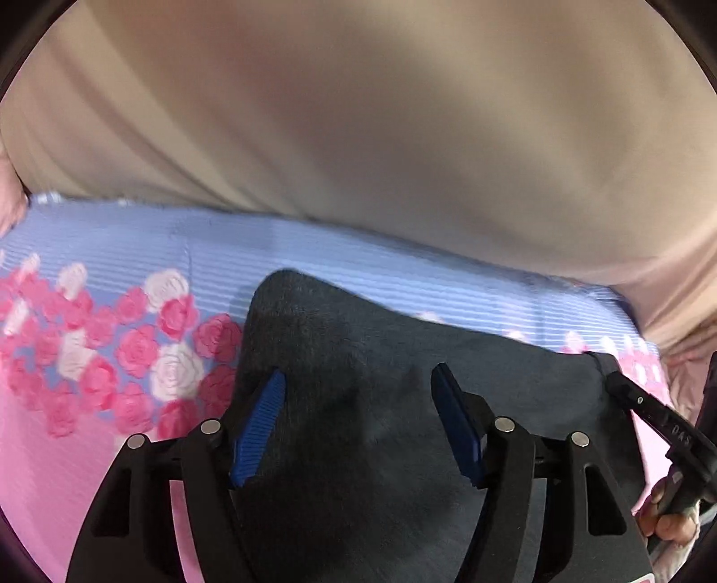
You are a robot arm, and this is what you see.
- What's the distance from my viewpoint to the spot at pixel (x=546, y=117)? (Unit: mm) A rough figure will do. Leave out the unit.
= 91
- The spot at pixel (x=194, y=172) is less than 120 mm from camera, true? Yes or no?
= No
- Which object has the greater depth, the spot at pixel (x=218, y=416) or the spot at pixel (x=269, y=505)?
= spot at pixel (x=218, y=416)
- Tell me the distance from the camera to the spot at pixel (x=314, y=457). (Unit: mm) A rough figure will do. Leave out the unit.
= 114
